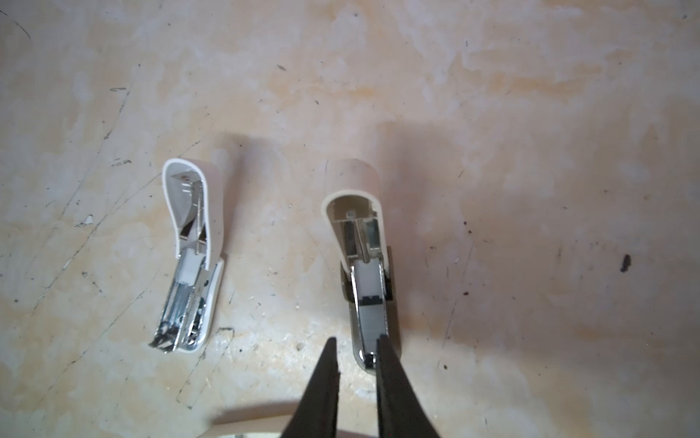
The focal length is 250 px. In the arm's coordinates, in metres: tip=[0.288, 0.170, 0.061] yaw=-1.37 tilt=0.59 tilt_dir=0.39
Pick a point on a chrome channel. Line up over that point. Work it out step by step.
Chrome channel: pixel (369, 322)
Spot straight below the gripper: (360, 325)
Error right in the picture ≈ 0.004 m
Error up in the picture ≈ 0.001 m
Picture right, in the arm's axes = (cos(yaw), sin(yaw)) = (cos(-1.37), sin(-1.37)) = (0.199, -0.980)
Picture up, in the arm's axes = (-sin(yaw), cos(yaw)) = (0.980, 0.199)
Move = error right * picture right + error up * picture up = 0.004 * (0.199, -0.980) + 0.001 * (0.980, 0.199) = (0.002, -0.004) m
New position = tip + move = (0.288, 0.170) + (0.002, -0.004) = (0.290, 0.166) m
Length of the move = sqrt(0.002^2 + (-0.004)^2) = 0.004 m
Already lined up (within 0.02 m)? 0.004 < 0.02, so yes
